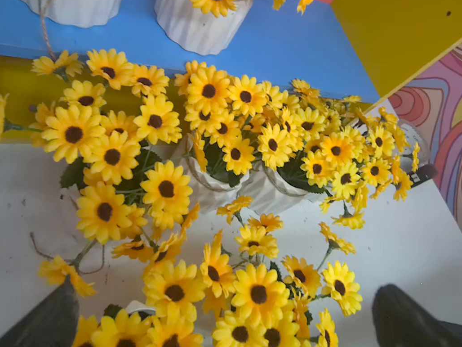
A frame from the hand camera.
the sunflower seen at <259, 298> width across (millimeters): 36
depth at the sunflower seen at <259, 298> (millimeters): 205
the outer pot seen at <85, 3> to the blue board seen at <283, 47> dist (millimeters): 250
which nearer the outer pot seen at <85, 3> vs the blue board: outer pot
